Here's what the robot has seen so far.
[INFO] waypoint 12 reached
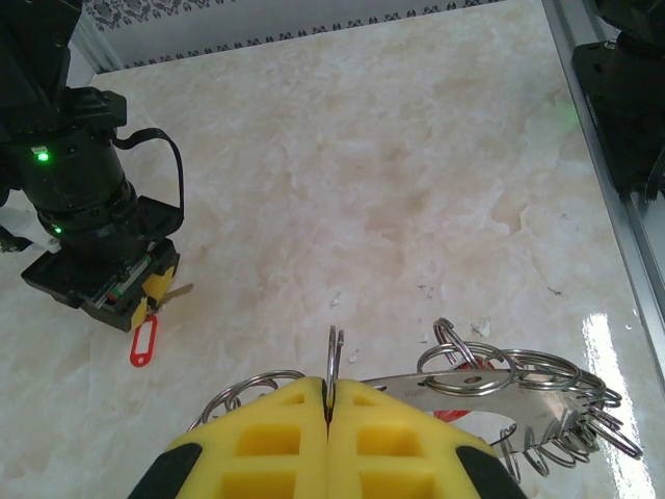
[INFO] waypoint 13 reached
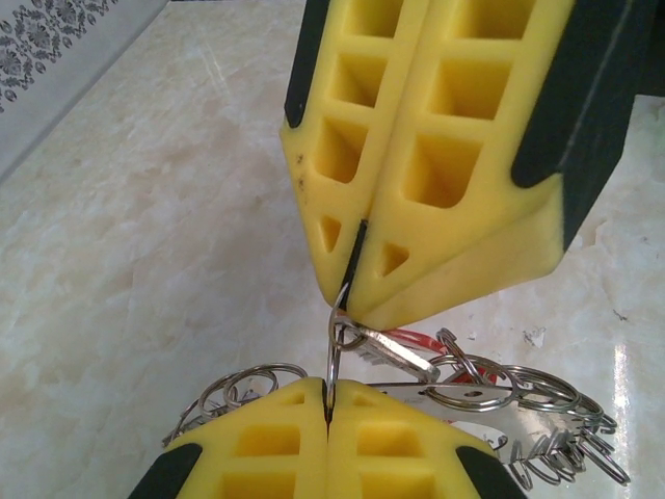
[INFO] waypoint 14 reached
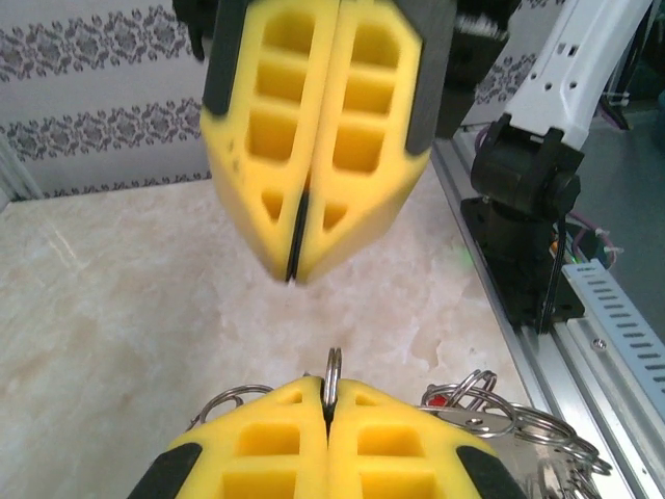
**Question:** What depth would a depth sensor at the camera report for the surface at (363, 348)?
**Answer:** 15.4 inches

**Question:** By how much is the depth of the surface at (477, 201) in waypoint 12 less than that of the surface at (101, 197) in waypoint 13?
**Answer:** 3.5 inches

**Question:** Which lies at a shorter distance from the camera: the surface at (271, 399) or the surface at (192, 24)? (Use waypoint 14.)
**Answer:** the surface at (271, 399)

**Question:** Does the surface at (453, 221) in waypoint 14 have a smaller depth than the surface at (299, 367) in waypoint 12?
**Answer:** no

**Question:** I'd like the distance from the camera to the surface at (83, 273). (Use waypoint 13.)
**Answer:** 15.5 inches

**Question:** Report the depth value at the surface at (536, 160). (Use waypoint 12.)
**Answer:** 14.5 inches

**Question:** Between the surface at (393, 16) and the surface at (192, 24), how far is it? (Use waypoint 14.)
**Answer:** 2.8 inches

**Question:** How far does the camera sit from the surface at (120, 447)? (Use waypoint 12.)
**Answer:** 12.4 inches

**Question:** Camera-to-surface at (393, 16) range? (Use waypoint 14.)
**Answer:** 3.5 inches

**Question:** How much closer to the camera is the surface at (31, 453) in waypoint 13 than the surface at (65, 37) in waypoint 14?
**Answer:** 11.3 inches

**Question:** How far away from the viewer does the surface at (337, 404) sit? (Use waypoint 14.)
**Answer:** 3.1 inches

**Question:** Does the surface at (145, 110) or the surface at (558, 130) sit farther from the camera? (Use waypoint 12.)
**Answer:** the surface at (145, 110)

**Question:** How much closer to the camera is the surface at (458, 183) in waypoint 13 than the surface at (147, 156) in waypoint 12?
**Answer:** 18.1 inches

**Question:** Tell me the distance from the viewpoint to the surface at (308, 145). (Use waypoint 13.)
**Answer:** 3.0 inches

